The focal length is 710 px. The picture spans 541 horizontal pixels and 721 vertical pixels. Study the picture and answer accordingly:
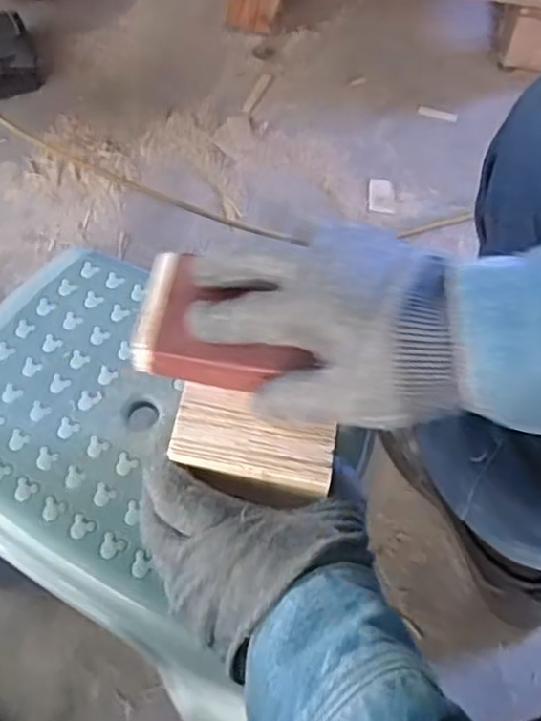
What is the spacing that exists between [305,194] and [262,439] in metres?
0.659

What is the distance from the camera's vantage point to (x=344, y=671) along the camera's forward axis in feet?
1.094

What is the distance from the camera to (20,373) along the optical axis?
526mm

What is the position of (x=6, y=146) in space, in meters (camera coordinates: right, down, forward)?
(-0.401, -0.323, 1.023)

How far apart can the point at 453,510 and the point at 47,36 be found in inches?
36.96

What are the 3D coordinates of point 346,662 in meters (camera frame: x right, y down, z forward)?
(0.032, 0.130, 0.336)

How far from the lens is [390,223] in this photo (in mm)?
992

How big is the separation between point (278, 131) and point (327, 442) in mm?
755

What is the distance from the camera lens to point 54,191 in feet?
3.225

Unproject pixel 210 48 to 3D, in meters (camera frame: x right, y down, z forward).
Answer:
(-0.102, -0.538, 1.165)

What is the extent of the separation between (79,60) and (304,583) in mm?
978

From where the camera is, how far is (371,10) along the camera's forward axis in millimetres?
1167

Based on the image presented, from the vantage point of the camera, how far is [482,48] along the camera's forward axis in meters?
1.156

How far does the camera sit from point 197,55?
1152mm

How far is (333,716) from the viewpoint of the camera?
1.058ft

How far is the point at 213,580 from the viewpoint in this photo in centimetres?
39.3

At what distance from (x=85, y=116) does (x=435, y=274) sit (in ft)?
2.741

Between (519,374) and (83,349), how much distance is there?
0.329m

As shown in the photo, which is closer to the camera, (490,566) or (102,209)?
(490,566)

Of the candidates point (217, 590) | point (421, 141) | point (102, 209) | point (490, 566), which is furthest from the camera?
point (421, 141)

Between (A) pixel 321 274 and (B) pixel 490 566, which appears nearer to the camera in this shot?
(A) pixel 321 274

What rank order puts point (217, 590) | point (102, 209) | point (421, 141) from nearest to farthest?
point (217, 590), point (102, 209), point (421, 141)

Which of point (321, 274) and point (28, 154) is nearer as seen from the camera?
point (321, 274)
